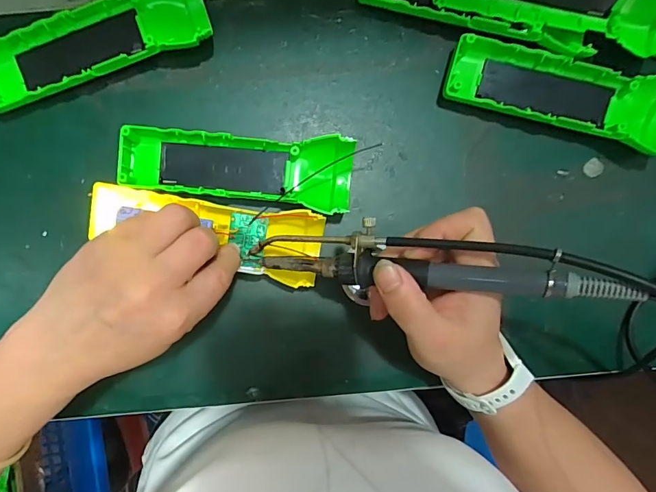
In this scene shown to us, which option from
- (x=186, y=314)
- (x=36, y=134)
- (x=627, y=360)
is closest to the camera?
(x=186, y=314)

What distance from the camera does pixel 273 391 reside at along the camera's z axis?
0.318 metres

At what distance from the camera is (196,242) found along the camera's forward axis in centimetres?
21.6

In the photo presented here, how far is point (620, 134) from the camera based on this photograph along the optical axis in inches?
12.59

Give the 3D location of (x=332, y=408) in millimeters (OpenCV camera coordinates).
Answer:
(3, 139, 339)

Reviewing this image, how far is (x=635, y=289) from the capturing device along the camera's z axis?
204mm

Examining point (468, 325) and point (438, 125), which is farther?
point (438, 125)

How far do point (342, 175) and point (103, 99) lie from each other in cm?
18.1

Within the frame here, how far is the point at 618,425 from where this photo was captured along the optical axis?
0.685 meters

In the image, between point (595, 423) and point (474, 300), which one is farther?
point (595, 423)

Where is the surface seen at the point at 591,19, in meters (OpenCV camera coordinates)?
(0.177, -0.151, 0.325)

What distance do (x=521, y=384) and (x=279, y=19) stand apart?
0.301 metres

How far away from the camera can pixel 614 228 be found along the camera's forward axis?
1.125 ft

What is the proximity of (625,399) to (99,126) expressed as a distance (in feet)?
2.580

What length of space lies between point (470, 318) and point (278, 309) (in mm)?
139

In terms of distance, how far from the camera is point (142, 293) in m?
0.196

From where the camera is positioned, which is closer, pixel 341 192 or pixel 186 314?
pixel 186 314

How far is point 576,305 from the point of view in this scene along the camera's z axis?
1.101 feet

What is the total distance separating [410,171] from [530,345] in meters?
0.164

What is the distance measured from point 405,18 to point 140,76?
19.6 cm

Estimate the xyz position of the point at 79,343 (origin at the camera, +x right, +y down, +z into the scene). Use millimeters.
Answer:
(-132, 52, 203)

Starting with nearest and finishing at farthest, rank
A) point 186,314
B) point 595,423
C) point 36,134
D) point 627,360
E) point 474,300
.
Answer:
point 186,314 → point 474,300 → point 36,134 → point 627,360 → point 595,423

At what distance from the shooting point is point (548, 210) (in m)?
0.337
